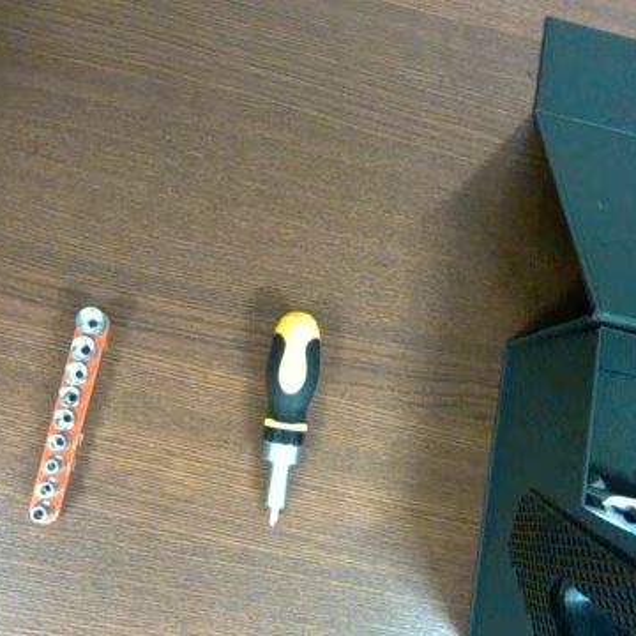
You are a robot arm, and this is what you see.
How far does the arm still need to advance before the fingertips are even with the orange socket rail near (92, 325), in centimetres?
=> about 21.9 cm
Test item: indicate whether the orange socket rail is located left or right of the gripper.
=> left
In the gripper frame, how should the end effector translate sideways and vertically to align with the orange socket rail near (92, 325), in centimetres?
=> left by 8.6 cm; down by 7.4 cm
